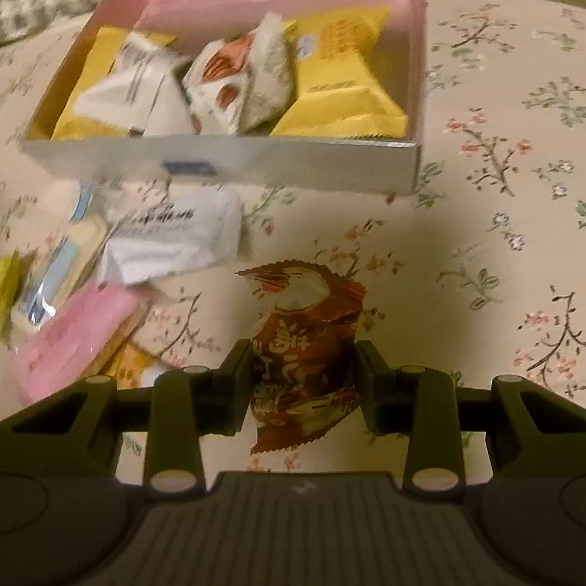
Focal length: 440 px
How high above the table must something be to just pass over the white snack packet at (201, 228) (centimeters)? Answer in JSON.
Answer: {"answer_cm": 3}
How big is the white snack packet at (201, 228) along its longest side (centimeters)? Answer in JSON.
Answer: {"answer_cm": 8}
